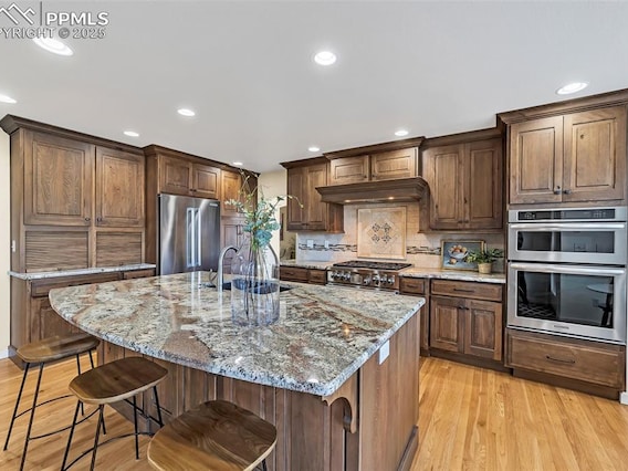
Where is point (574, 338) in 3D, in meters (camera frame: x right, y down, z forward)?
(2.15, 0.85, 2.42)

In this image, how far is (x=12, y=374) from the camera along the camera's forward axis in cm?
289

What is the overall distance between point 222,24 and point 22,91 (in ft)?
6.31

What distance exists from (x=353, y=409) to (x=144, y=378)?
41.5 inches

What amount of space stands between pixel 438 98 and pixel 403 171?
120cm

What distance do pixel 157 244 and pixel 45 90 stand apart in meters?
1.98

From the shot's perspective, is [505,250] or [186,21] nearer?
[186,21]

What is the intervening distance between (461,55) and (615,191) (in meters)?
1.70

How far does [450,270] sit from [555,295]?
106cm

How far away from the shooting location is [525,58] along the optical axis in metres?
1.81

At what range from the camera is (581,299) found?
2.40 m

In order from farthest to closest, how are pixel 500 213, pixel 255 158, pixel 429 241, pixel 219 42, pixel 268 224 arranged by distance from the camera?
pixel 255 158, pixel 429 241, pixel 500 213, pixel 219 42, pixel 268 224

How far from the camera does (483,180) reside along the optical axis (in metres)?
3.14

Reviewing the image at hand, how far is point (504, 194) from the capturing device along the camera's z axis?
2.99 metres

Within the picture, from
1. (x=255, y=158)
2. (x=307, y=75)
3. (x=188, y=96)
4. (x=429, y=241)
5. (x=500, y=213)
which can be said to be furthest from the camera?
(x=255, y=158)

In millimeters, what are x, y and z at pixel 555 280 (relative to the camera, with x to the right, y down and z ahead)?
(2038, 378, 2482)

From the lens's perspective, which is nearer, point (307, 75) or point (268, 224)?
point (268, 224)

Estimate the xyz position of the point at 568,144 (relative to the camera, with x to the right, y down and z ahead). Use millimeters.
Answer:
(2120, -757, 2444)

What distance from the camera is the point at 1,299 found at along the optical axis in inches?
128

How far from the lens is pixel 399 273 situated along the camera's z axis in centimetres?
326

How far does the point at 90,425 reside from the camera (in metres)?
2.11

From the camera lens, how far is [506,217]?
2.77 meters

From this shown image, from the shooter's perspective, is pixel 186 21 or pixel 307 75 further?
pixel 307 75
